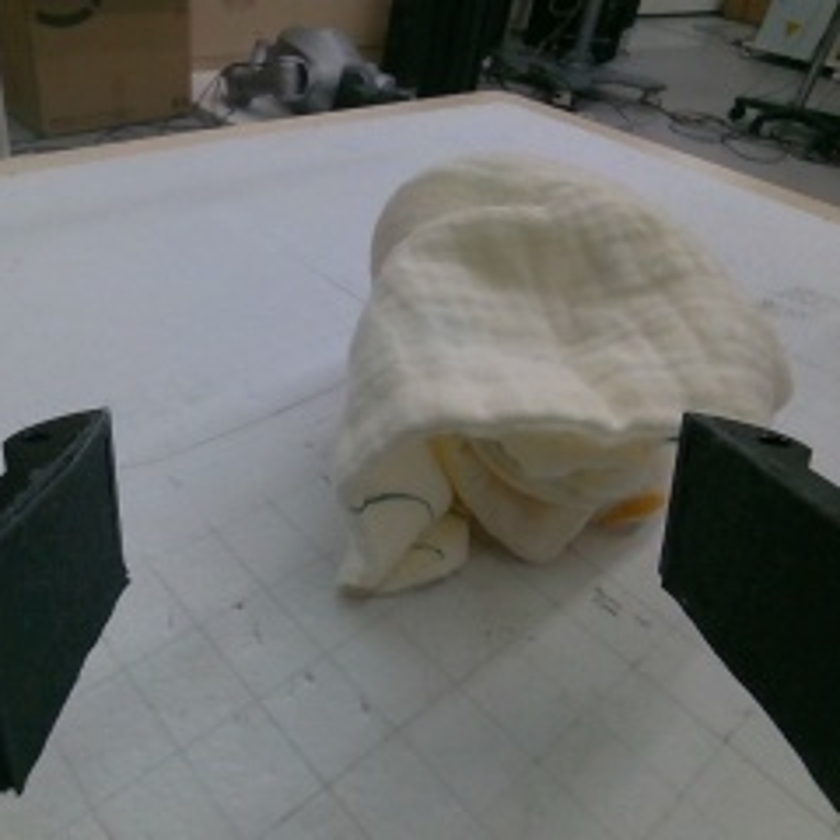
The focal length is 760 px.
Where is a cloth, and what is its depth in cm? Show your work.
Position in the image: (554, 316)
Opposite edges: (348, 392), (753, 310)
Apparent size = sqrt((753 - 348)^2 + (392 - 310)^2) = 413 px
True size ≈ 8.9 cm
Distance = focal length * true size / apparent size = 760 * 8.9 / 413 = 16.4 cm
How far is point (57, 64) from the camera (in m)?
2.136
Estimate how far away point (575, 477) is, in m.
0.181
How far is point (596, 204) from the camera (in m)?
0.167
